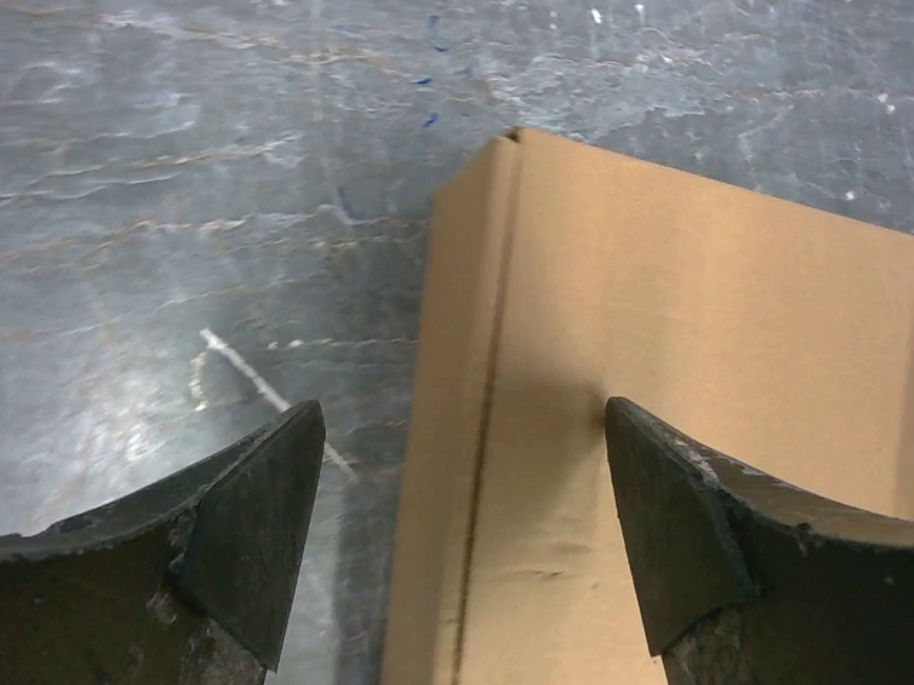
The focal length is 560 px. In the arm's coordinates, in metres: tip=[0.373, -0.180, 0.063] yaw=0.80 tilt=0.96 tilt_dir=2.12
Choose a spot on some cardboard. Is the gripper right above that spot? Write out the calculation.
Cardboard: at (594, 274)
Where the gripper would land: (456, 413)
Error right in the picture ≈ 0.034 m
Error up in the picture ≈ 0.036 m
Picture right, in the arm's axes = (cos(yaw), sin(yaw)) = (cos(0.80), sin(0.80)) = (0.697, 0.717)
Picture up, in the arm's axes = (-sin(yaw), cos(yaw)) = (-0.717, 0.697)
Move = error right * picture right + error up * picture up = 0.034 * (0.697, 0.717) + 0.036 * (-0.717, 0.697) = (-0.002, 0.049) m
Goal = tip + move = (0.373, -0.180) + (-0.002, 0.049) = (0.371, -0.131) m
Length of the move = sqrt((-0.002)^2 + 0.049^2) = 0.049 m
Lined up (within 0.02 m)? 0.049 >= 0.02, so no
